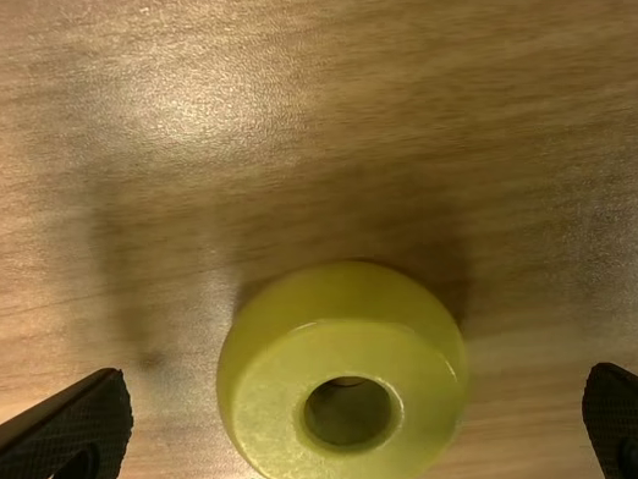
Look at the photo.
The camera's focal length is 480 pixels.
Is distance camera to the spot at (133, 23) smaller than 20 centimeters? Yes.
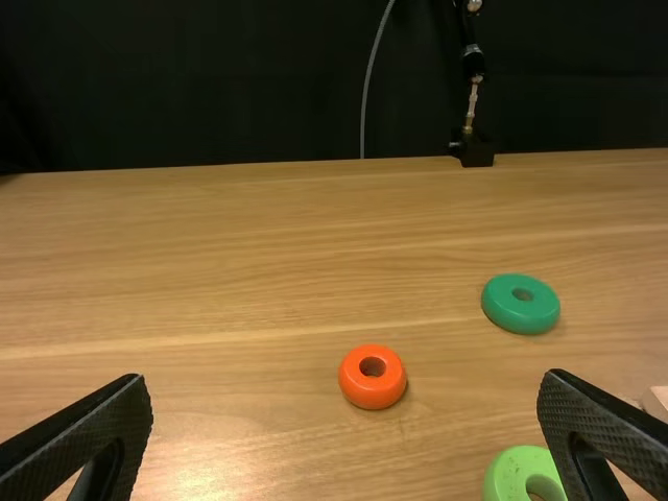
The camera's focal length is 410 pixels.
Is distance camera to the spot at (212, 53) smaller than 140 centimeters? Yes.
